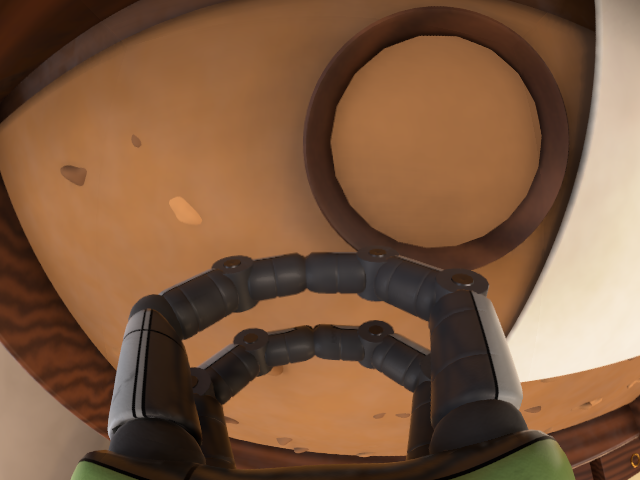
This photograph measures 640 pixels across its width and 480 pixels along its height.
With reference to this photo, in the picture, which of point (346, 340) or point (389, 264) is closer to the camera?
point (389, 264)

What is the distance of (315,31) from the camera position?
0.104 m

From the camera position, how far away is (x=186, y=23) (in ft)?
0.346

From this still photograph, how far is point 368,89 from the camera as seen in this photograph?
101 mm

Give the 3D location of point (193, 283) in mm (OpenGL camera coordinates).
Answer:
(-41, -14, -86)

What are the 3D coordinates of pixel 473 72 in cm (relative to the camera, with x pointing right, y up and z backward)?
(6.2, 6.8, -9.0)

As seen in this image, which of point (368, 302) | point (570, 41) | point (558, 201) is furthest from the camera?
point (368, 302)

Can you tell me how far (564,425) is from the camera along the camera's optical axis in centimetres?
32.8

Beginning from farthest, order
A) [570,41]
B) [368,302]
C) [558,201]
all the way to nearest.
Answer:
[368,302], [558,201], [570,41]

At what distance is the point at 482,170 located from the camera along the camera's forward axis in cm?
11.2

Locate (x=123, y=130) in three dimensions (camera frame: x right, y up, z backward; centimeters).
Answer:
(-12.3, 6.8, -14.0)

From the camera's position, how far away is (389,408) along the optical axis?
0.904 ft

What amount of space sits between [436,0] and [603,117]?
4.10 inches

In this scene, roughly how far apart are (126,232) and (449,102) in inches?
8.84

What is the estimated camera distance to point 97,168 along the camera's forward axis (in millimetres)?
156

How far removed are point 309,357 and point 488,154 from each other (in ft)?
0.393

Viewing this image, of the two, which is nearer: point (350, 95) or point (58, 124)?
point (350, 95)

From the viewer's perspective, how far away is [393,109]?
10.4cm

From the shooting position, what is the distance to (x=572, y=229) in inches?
4.86

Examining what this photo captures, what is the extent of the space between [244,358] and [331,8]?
0.155 meters

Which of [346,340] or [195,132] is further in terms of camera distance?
[195,132]

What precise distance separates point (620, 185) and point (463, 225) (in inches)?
4.55

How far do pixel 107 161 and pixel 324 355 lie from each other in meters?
0.184
